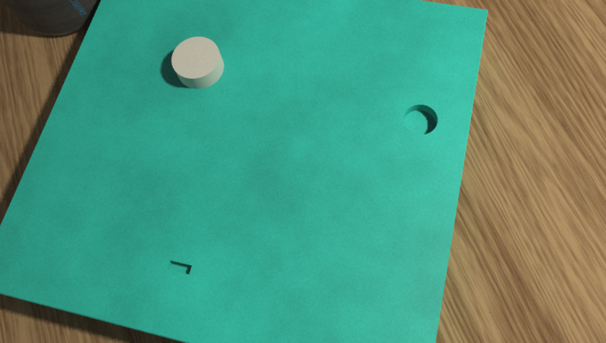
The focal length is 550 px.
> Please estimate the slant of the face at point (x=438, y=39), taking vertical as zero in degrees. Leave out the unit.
90
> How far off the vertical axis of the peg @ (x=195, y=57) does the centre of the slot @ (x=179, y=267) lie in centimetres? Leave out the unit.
11
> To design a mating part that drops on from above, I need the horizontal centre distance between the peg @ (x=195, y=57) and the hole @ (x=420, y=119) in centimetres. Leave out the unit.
12
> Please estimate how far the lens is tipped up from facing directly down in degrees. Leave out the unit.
22
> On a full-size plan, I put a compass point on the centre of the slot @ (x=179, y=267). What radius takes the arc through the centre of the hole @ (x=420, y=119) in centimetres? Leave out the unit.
14
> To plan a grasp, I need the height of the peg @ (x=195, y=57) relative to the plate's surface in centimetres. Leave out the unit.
1
